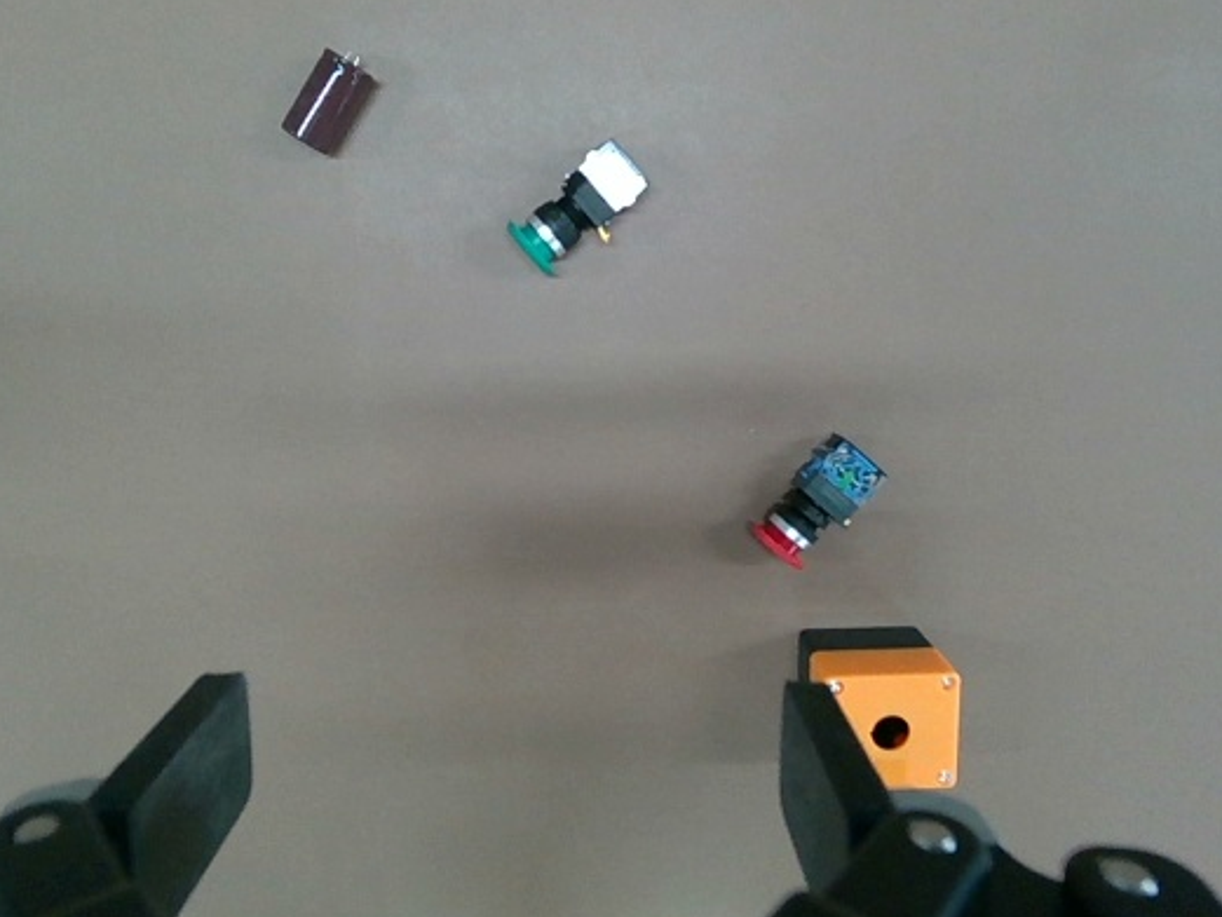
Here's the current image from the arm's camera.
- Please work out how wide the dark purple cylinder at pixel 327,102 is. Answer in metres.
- About 0.032 m.
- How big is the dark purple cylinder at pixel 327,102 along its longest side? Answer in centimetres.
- About 5.4 cm.
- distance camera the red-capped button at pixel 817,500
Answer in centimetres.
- About 52.6 cm.
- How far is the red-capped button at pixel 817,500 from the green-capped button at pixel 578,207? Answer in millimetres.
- About 217 mm.
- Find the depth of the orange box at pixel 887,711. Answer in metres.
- About 0.510 m.
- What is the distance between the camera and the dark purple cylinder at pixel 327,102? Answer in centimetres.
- About 49.7 cm.
